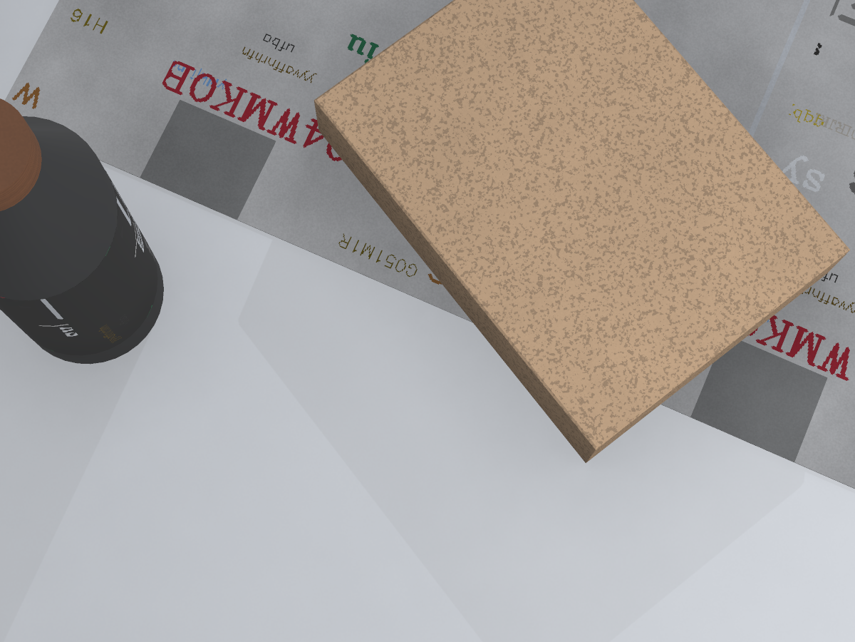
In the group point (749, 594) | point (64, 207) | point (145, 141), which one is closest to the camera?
point (64, 207)

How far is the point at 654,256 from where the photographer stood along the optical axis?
0.548 metres

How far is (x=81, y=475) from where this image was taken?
0.562 metres

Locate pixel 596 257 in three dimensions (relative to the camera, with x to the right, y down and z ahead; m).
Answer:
(0.059, -0.022, 0.548)

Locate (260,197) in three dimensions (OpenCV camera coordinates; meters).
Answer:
(-0.062, -0.046, 0.586)

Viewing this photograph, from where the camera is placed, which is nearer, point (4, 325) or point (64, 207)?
point (64, 207)

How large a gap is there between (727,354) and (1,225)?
10.54 inches

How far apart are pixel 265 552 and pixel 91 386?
0.288 ft

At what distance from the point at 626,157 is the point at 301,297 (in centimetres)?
12.9

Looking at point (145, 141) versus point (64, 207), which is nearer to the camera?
point (64, 207)

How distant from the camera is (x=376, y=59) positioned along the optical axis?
22.21 inches

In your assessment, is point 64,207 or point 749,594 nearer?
point 64,207

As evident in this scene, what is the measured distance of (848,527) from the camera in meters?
0.560

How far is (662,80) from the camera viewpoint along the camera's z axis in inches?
22.19

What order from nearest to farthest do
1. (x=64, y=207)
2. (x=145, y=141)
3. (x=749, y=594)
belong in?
1. (x=64, y=207)
2. (x=749, y=594)
3. (x=145, y=141)

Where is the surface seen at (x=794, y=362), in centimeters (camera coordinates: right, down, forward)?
(13.4, 1.5, 57.3)

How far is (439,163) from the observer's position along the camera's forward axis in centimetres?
55.5

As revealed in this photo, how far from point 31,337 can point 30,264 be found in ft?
0.317

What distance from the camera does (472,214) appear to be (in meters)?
0.551

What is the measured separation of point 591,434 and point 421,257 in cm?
9.6

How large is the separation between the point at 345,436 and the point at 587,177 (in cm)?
12.7

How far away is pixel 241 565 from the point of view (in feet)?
1.820

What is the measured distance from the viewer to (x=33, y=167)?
0.430 m
